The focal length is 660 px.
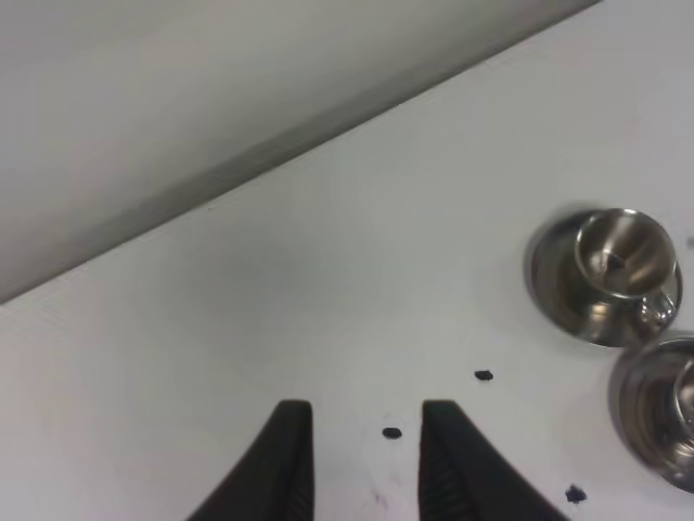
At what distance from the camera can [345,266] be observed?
441mm

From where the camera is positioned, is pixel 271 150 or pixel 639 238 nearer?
pixel 639 238

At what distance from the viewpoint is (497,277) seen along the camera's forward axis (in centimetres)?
43.4

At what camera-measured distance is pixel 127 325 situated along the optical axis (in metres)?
0.43

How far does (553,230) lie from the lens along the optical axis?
43.7cm

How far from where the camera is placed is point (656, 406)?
0.38m

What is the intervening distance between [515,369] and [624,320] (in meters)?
0.07

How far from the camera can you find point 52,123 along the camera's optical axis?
39.1cm

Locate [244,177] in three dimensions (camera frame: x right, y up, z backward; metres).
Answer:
(-0.082, 0.066, -0.539)

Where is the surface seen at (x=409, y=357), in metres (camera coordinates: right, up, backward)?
(0.040, -0.063, -0.415)

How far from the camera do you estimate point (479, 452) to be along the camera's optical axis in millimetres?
90

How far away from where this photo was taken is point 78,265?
0.45 metres

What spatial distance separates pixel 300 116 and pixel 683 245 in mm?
288

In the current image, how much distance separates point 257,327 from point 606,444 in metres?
0.22

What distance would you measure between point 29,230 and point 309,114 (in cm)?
22.0

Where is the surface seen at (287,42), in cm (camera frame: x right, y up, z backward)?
(-3.8, 14.3, -44.2)

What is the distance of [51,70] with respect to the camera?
0.36m

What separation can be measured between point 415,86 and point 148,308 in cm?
29.5
